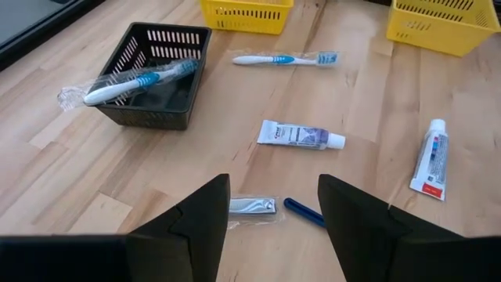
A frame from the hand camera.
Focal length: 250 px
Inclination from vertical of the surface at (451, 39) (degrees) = 7
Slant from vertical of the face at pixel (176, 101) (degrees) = 88
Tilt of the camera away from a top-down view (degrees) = 34
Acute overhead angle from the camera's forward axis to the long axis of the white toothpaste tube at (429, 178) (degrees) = 14
